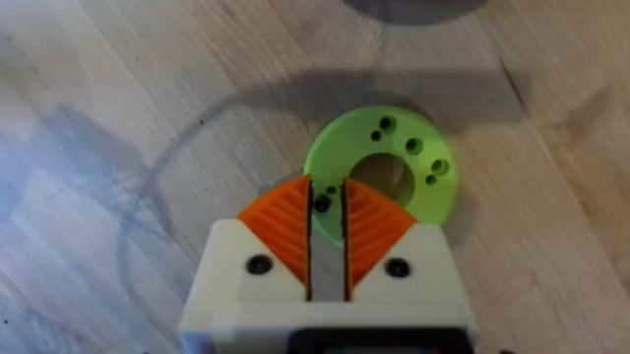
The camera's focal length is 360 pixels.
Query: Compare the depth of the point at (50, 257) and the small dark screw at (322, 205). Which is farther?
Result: point at (50, 257)
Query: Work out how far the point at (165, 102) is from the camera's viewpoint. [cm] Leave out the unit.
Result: 21.3
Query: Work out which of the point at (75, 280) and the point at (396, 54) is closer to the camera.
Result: point at (396, 54)
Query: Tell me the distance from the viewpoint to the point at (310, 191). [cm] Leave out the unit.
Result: 18.7
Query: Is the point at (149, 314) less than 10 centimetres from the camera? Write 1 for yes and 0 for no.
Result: 0
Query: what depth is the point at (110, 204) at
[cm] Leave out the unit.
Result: 22.8
